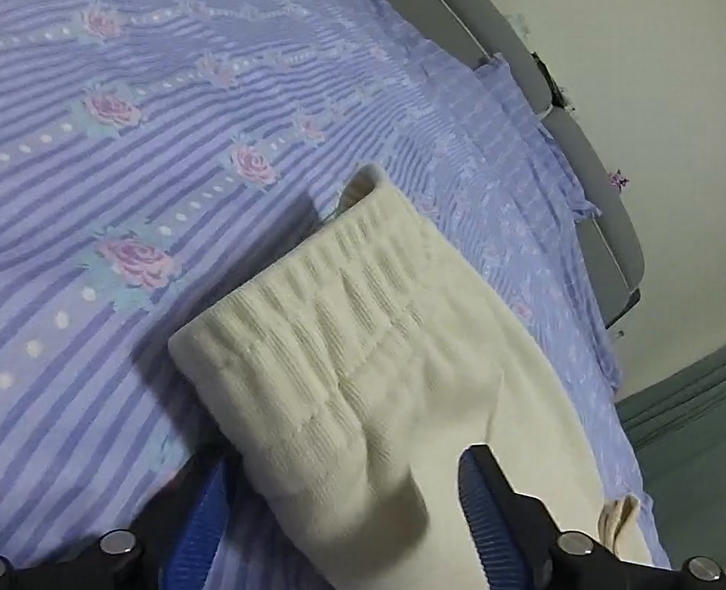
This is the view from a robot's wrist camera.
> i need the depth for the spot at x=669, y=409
Depth: 1894 mm.
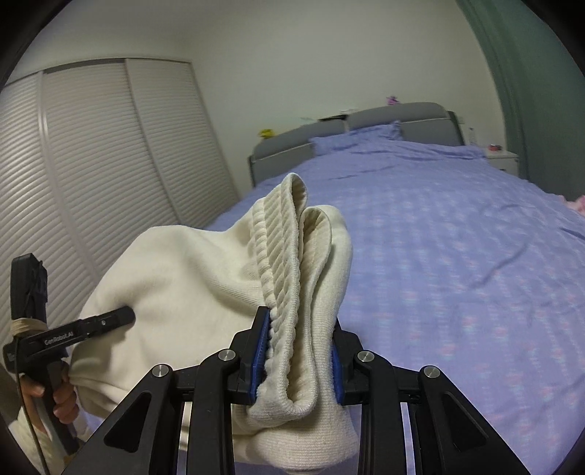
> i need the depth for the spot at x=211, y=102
Depth: 1903 mm.
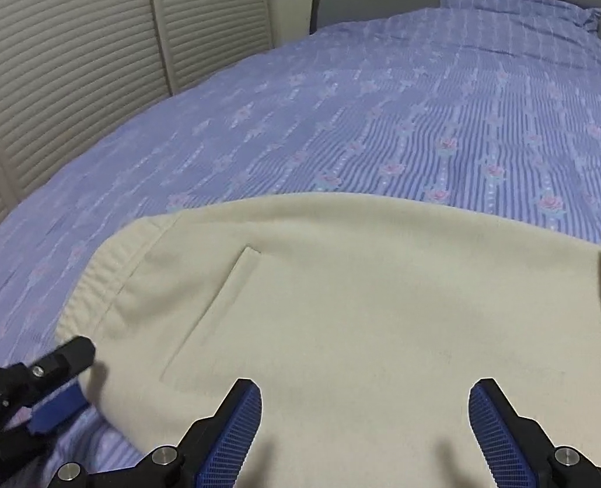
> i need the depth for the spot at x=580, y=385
Depth: 128 mm.
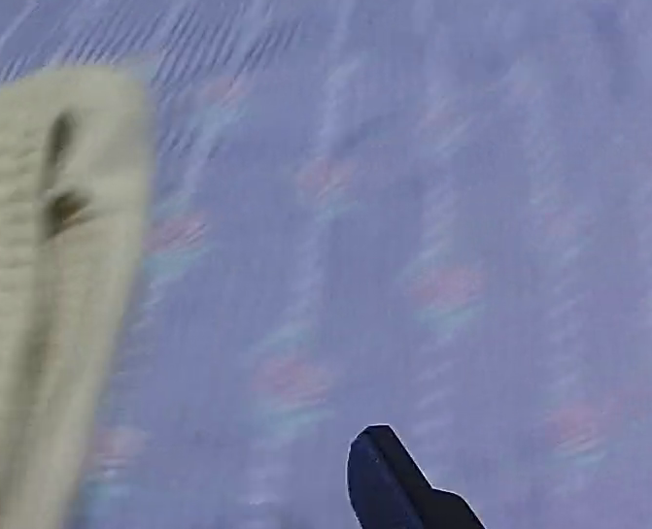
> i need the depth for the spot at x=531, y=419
Depth: 168 mm.
